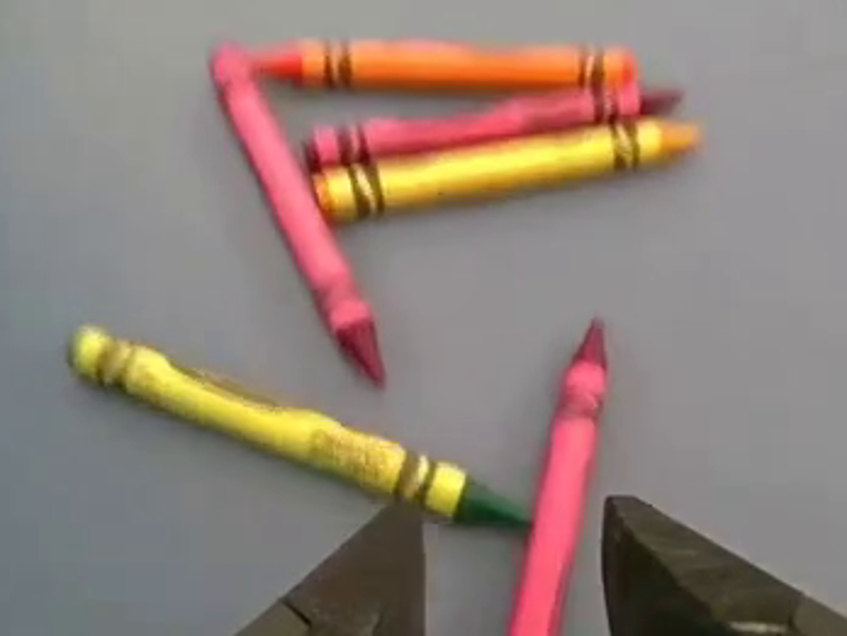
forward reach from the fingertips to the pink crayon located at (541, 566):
2.4 cm
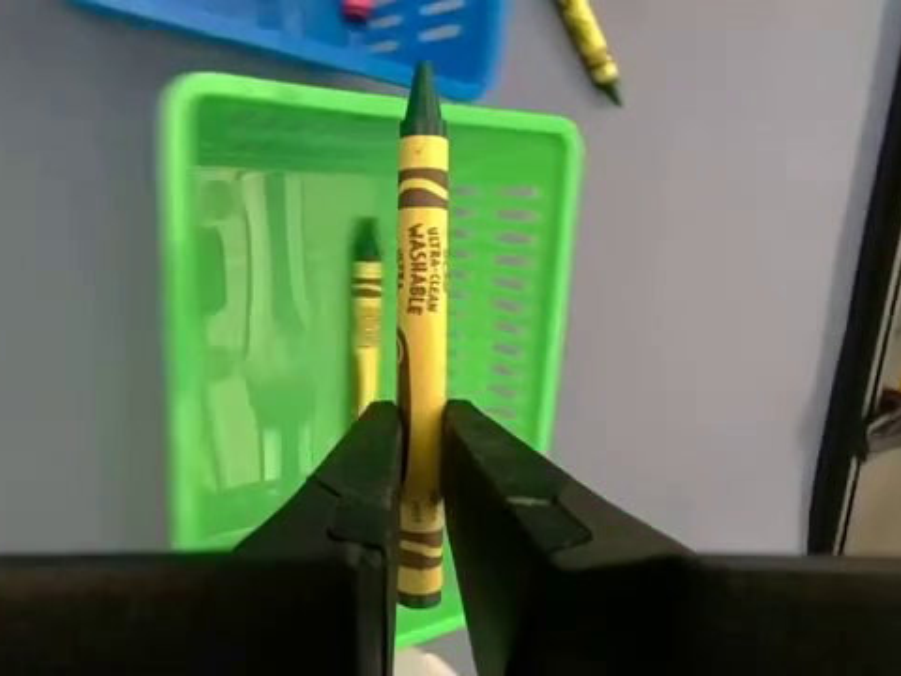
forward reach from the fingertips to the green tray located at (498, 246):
10.0 cm
